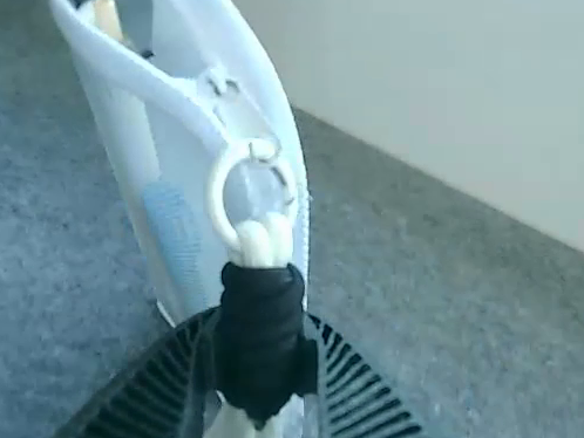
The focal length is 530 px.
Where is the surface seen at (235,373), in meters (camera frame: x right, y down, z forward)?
(-0.012, 0.033, 0.114)

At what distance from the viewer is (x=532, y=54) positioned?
0.42m

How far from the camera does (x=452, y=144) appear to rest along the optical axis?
19.20 inches

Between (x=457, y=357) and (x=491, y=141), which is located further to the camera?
(x=491, y=141)

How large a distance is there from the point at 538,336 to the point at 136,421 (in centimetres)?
36.8

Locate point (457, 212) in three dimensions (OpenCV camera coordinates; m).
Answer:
(0.156, -0.006, 0.496)

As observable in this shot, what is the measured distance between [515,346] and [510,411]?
60mm

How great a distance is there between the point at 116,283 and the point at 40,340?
5.7 cm

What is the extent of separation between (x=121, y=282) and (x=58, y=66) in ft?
0.99

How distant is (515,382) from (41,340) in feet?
0.95

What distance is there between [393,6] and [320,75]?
0.328 feet

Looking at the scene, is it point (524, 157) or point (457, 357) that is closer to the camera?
point (457, 357)

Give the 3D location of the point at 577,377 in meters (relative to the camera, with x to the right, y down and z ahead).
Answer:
(0.197, 0.110, 0.365)

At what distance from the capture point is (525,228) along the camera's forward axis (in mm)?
498

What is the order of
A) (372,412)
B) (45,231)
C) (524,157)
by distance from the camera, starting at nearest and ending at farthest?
(372,412)
(45,231)
(524,157)

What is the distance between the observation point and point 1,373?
10.43 inches

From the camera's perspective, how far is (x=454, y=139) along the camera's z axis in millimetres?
485

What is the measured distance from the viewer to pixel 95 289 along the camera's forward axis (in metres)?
0.32

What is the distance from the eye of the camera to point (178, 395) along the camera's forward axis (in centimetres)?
9.8

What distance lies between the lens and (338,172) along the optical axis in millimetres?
502

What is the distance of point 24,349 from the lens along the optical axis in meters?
0.28

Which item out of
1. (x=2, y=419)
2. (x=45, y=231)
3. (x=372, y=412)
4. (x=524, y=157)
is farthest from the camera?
(x=524, y=157)

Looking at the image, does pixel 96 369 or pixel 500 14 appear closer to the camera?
pixel 96 369
